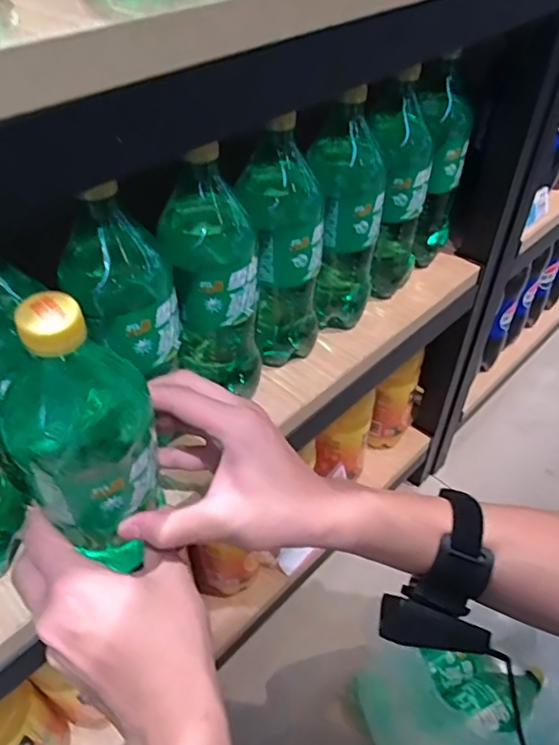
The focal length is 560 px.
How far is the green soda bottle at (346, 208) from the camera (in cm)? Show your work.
Opposite edges: (340, 97), (354, 326)
Real size ≈ 23.0 cm
Size in pixels = √((354 − 340)² + (326 − 97)²) = 229 px
Depth = focal length × real size ÷ size in pixels = 560 × 23.0 ÷ 229 = 56.2 cm
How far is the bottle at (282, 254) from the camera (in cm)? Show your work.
Opposite edges: (270, 121), (304, 358)
Real size ≈ 22.3 cm
Size in pixels = √((304 − 270)² + (358 − 121)²) = 239 px
Depth = focal length × real size ÷ size in pixels = 560 × 22.3 ÷ 239 = 52.3 cm
